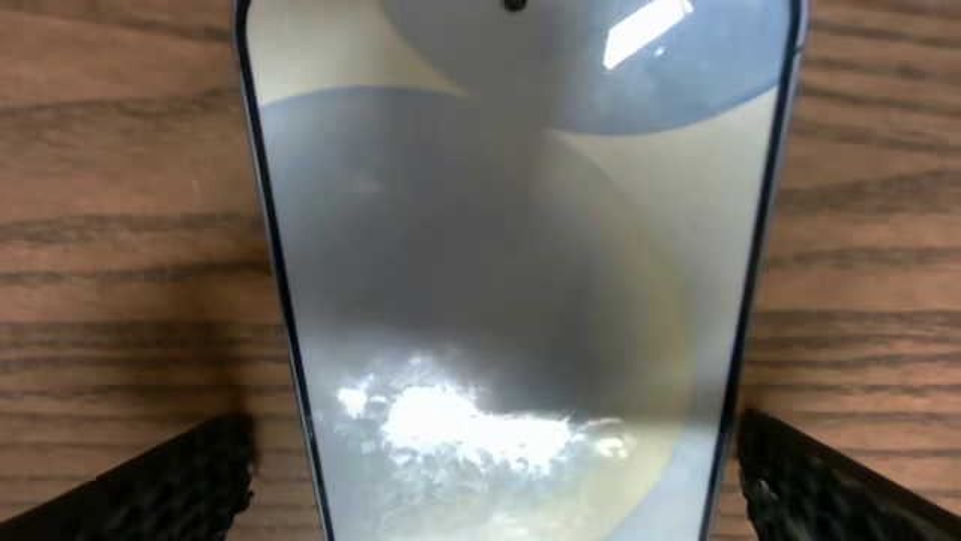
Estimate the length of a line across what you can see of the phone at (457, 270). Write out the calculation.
Actual size ≈ 8.3 cm
Edges: (275, 270), (756, 270)
Apparent size = 756 - 275 = 481 px
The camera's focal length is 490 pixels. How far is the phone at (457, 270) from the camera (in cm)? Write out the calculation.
Distance from the camera = focal length × actual size / apparent size = 490 × 8.3 / 481 = 8.5 cm
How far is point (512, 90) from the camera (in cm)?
7.4
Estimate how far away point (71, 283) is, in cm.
8.5
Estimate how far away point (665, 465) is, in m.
0.097
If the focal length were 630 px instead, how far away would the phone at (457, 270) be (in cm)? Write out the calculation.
Distance from the camera = focal length × actual size / apparent size = 630 × 8.3 / 481 = 10.9 cm
